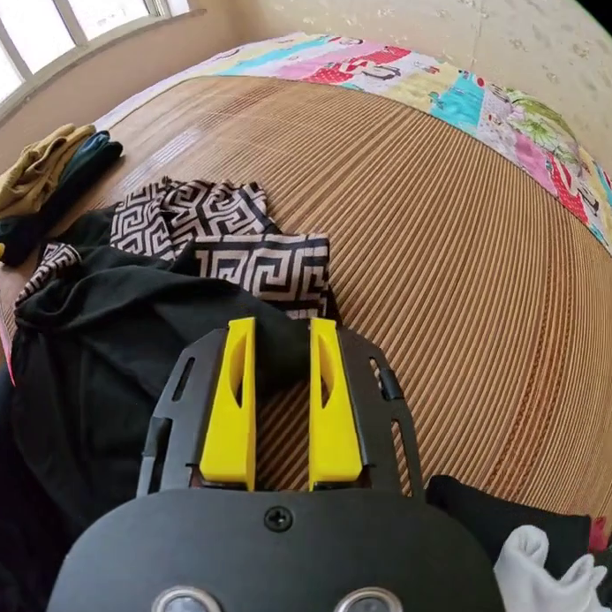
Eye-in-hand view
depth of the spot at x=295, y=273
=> Around 19.9 centimetres
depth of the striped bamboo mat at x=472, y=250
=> Around 25.1 centimetres
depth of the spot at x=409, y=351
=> Around 20.5 centimetres
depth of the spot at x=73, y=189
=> Around 30.7 centimetres
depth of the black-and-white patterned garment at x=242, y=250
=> Around 20.8 centimetres
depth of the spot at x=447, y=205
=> Around 28.2 centimetres
